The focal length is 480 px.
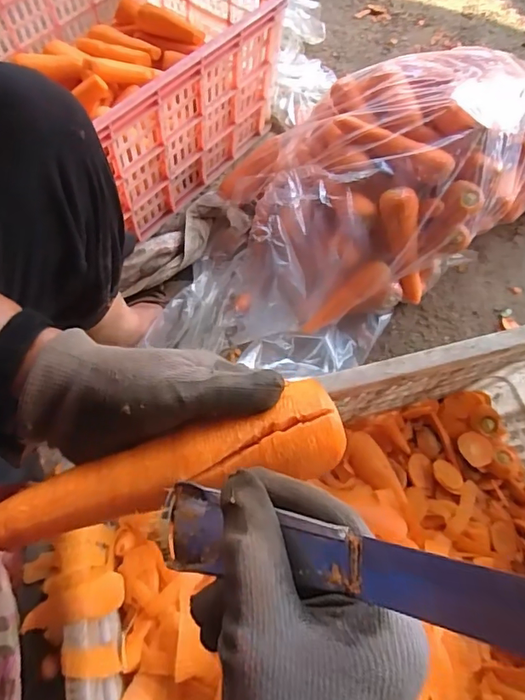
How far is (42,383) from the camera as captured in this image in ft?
0.868

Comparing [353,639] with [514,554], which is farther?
[514,554]

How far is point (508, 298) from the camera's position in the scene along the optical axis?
30.94 inches

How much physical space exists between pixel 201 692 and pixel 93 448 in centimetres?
26.7

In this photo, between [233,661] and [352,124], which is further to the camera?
[352,124]

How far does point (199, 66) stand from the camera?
0.572 meters

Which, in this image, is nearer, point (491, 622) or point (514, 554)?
point (491, 622)

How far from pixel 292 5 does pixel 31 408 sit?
2.974ft

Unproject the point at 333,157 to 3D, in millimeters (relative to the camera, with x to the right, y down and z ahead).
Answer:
(99, -284, 655)

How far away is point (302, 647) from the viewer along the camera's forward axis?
20.0 cm

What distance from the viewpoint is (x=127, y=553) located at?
1.602 feet

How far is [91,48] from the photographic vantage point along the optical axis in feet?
2.288

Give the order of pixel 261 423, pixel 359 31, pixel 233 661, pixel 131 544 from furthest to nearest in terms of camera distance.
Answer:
1. pixel 359 31
2. pixel 131 544
3. pixel 261 423
4. pixel 233 661

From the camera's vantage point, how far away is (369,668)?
0.640 ft

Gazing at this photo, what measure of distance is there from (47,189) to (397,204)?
449 millimetres

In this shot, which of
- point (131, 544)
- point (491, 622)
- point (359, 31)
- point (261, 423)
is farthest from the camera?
point (359, 31)

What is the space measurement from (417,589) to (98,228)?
1.114ft

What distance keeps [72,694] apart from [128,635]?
88 mm

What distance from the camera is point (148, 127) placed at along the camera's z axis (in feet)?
1.955

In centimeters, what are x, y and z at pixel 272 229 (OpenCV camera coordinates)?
(1.0, -17.1, 62.9)

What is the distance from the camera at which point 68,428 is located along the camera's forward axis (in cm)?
27.6

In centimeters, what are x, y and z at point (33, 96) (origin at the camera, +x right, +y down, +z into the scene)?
(-16.8, -18.6, 30.4)
